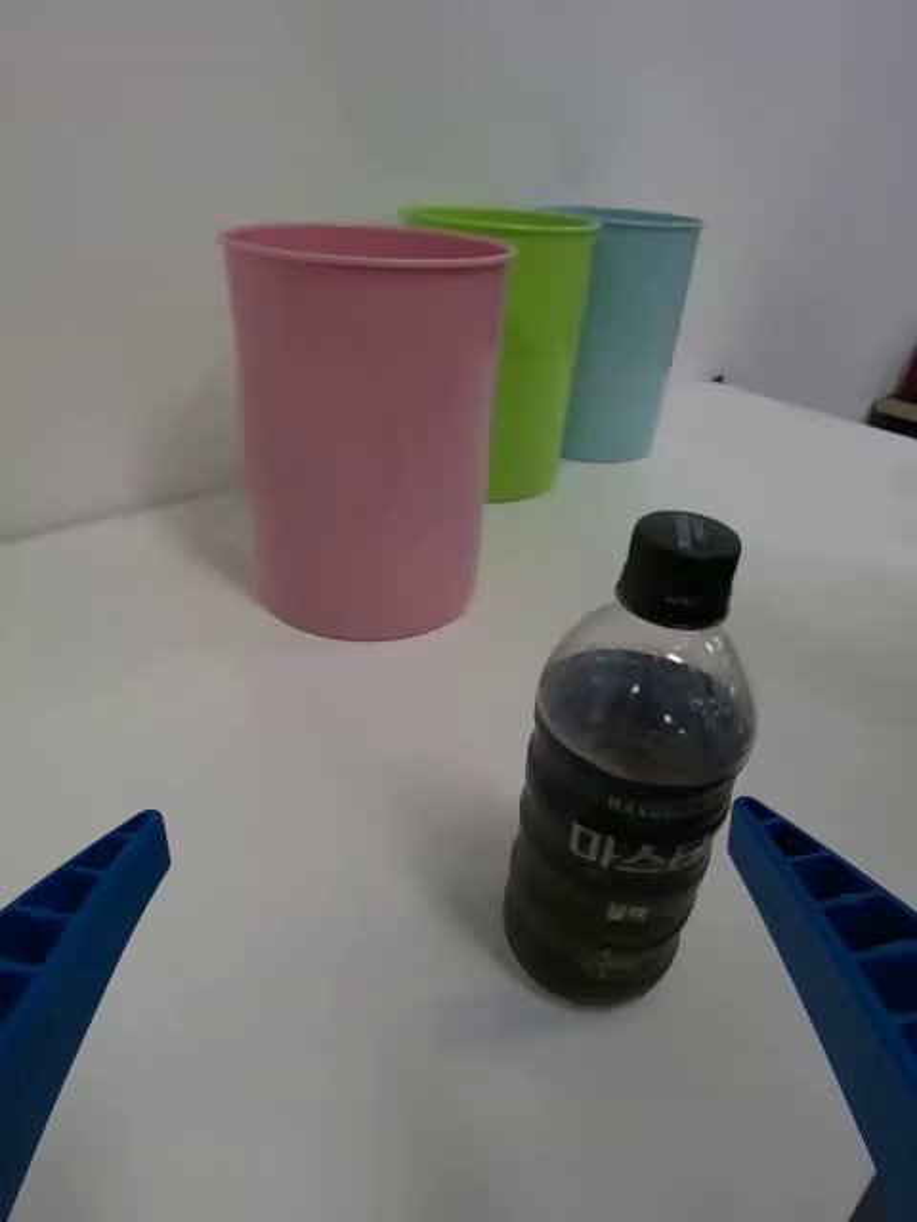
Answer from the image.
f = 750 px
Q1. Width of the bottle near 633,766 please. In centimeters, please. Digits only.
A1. 6.4

